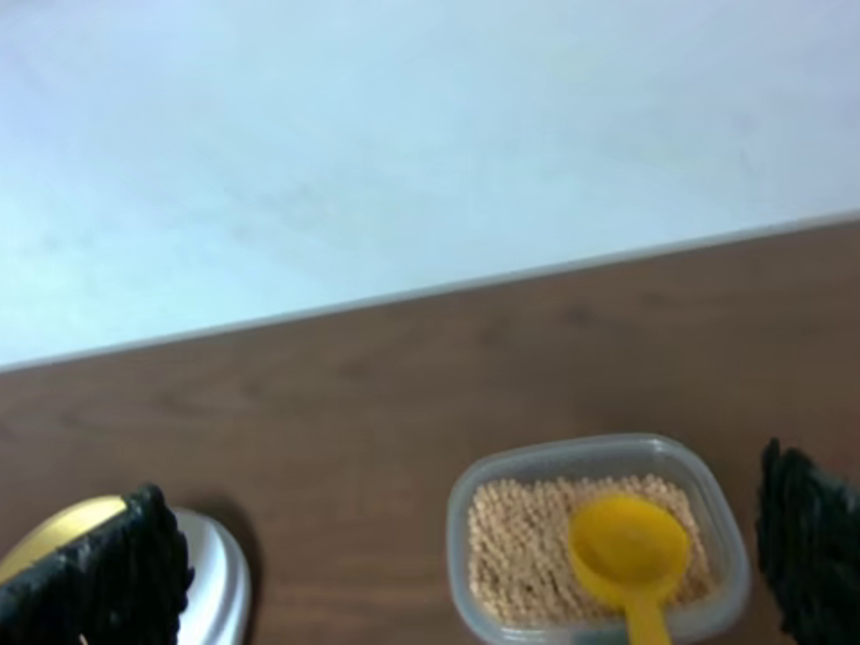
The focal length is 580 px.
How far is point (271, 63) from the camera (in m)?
0.495
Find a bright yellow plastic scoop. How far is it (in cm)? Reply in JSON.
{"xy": [626, 536], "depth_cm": 33.1}
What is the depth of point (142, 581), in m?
0.082
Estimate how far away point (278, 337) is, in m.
0.640
